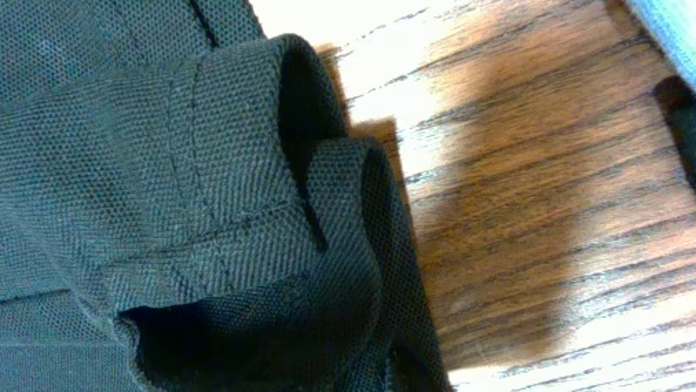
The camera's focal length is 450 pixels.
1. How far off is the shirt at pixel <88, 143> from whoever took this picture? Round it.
3 in
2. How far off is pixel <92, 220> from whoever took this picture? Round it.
3 in
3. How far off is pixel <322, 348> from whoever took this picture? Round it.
3 in
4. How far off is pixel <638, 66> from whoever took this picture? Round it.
3 in
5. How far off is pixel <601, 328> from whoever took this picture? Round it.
3 in
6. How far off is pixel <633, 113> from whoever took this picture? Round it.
3 in
